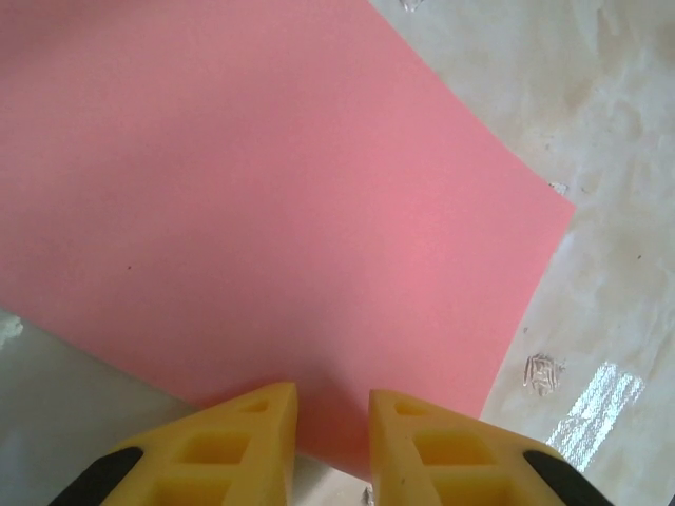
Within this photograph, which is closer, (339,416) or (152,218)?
(152,218)

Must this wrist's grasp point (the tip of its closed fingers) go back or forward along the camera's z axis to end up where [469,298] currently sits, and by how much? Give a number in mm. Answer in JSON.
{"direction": "forward", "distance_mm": 21}

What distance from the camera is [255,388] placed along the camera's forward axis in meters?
0.09

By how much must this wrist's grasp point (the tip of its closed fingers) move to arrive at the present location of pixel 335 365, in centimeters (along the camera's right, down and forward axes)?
(0.0, -0.9, 0.4)

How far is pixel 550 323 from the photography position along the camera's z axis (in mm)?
131

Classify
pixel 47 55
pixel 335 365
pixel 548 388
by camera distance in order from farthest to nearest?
pixel 548 388 → pixel 335 365 → pixel 47 55

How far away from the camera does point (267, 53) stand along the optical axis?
0.09 meters

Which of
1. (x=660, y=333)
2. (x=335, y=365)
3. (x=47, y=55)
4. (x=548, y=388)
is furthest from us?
(x=660, y=333)

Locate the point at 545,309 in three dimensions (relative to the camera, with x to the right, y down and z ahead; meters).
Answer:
(0.068, 0.017, 0.130)

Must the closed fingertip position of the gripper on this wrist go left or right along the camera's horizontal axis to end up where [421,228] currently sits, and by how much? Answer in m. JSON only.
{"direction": "right", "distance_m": 0.022}

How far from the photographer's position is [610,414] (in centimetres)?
14.9

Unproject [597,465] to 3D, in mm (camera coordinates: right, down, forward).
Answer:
(96, 75, 147)

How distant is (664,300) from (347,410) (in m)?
0.14

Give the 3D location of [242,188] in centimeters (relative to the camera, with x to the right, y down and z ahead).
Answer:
(-1.8, -1.4, 8.5)

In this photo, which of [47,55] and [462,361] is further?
[462,361]

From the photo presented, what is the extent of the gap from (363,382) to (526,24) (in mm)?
110

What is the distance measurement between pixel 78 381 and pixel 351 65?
87 mm

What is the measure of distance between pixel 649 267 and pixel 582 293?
0.04 meters

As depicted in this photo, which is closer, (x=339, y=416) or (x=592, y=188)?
(x=339, y=416)

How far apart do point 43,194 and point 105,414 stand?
42 millimetres

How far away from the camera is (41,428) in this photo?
74 millimetres

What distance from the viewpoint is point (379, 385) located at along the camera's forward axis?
4.07 inches

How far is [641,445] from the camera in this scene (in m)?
0.16

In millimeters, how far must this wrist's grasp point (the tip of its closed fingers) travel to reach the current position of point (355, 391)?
9

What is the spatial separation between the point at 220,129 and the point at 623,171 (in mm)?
137

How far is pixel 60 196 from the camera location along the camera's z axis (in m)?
0.07

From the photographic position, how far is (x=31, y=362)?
73 mm
